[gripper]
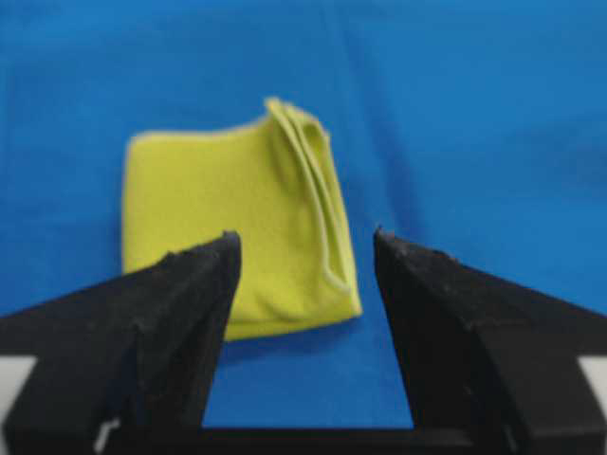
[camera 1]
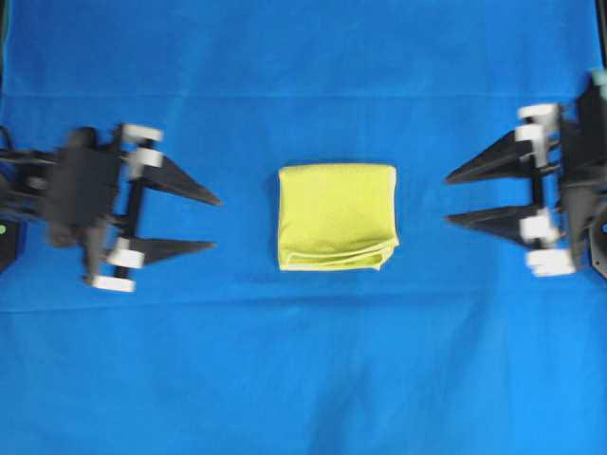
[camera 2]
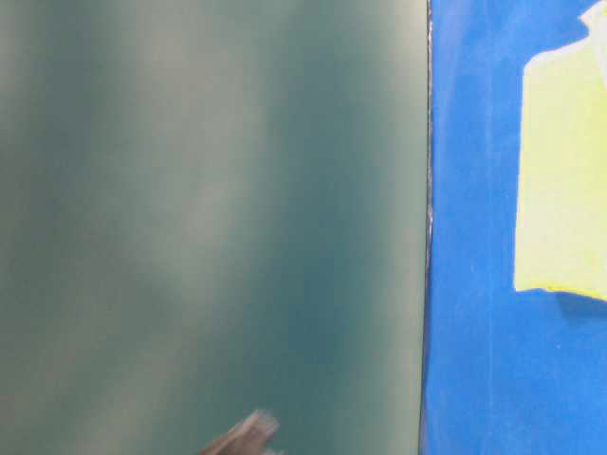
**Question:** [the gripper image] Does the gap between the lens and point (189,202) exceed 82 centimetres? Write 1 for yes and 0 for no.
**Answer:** 0

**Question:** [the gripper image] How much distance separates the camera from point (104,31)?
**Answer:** 51.7 centimetres

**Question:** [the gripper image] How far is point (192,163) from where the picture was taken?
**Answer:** 40.6 centimetres

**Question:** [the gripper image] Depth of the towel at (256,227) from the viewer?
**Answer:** 37.8 centimetres

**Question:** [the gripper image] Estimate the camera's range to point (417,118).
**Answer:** 43.0 centimetres

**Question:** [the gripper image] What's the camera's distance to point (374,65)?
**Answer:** 46.1 centimetres

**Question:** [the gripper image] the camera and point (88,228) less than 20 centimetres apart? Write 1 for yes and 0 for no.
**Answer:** 0

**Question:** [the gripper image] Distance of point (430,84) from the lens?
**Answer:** 44.5 centimetres

